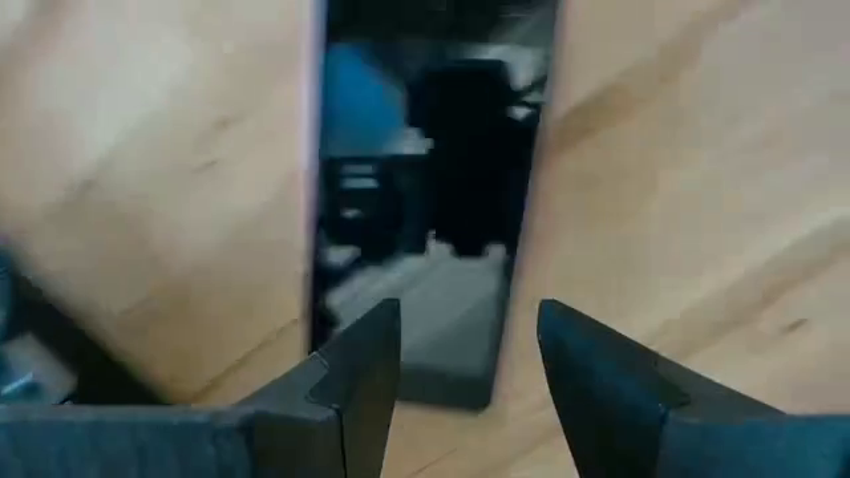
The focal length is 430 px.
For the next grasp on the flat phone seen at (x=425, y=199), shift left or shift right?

left

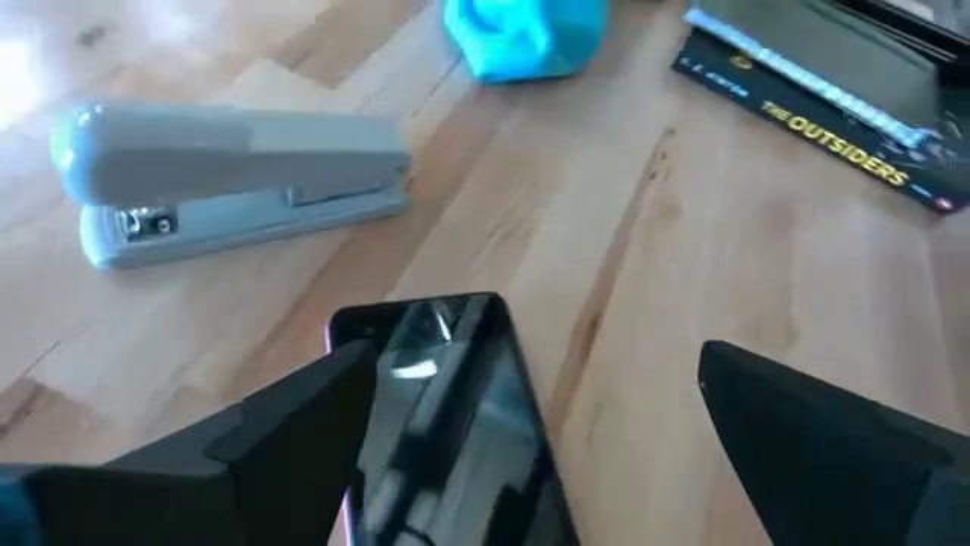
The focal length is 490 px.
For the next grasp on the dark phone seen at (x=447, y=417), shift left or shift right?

left

